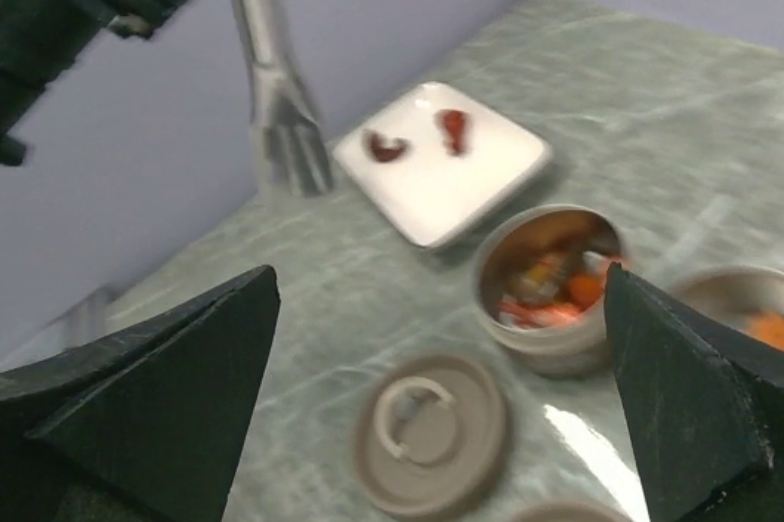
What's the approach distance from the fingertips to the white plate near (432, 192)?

approximately 30 centimetres

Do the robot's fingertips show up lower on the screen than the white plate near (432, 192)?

yes

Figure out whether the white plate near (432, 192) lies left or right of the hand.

left

